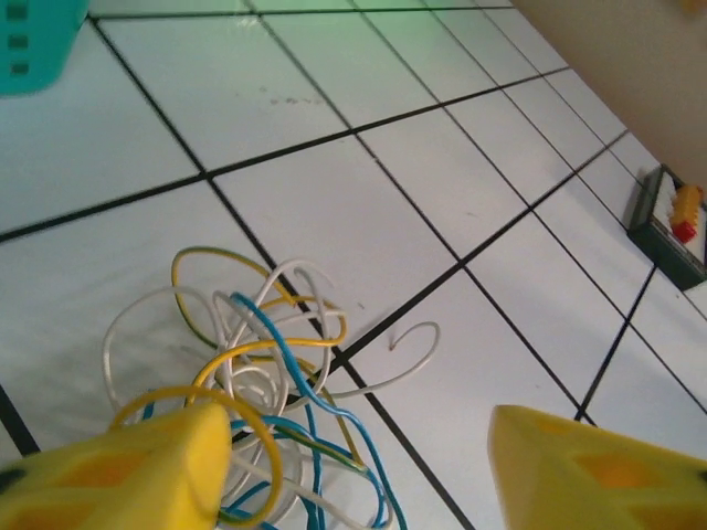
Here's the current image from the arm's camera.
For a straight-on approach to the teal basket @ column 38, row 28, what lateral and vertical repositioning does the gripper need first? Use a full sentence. Aligning the claw with the teal basket @ column 38, row 28 in the gripper's frame takes 10.4 cm left and 7.9 cm up.
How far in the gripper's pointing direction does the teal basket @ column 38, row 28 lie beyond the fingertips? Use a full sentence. Measured along the approach axis, the fingertips are short of the teal basket @ column 38, row 28 by 9.2 cm.
